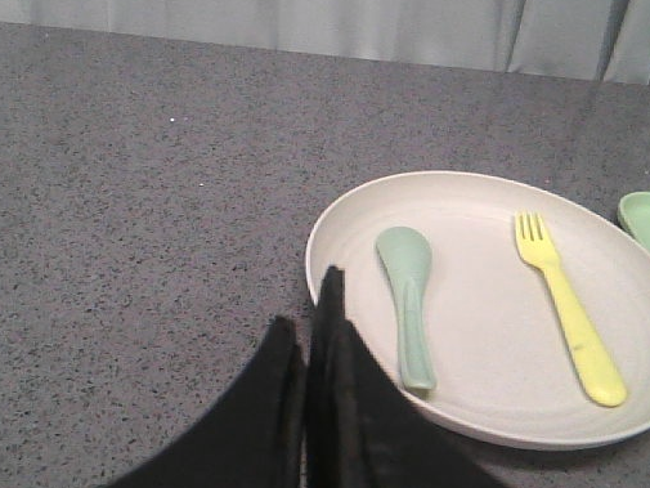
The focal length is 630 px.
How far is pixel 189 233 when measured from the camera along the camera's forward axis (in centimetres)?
42.9

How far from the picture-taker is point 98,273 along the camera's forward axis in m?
0.390

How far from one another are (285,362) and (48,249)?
0.345m

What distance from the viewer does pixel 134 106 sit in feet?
1.853

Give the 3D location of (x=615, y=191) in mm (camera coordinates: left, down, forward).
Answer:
(-242, -44, 529)

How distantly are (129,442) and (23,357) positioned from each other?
0.081 m

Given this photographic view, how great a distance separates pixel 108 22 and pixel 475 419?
579mm

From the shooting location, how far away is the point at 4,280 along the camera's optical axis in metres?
0.378

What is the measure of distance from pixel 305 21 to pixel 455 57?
17.2 cm

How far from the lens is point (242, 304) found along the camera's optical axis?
38.1 centimetres

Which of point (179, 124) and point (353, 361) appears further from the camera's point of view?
point (179, 124)

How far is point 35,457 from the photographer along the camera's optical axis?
0.291 m

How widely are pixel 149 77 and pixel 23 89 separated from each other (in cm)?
11.3

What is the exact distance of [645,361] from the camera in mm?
368

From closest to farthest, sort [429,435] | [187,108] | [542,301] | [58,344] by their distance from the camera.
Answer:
[429,435] → [58,344] → [542,301] → [187,108]

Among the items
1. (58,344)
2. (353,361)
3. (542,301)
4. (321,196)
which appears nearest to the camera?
(353,361)

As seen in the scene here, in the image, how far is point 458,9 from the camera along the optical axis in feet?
2.202

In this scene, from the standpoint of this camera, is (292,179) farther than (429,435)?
Yes

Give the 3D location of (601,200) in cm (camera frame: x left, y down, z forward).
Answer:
(-22.4, -3.6, 51.6)

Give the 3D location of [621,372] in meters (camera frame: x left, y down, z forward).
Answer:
(-0.167, 0.072, 0.363)

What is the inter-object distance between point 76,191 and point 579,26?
0.541 m

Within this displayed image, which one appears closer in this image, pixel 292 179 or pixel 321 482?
pixel 321 482

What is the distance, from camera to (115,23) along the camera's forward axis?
686mm
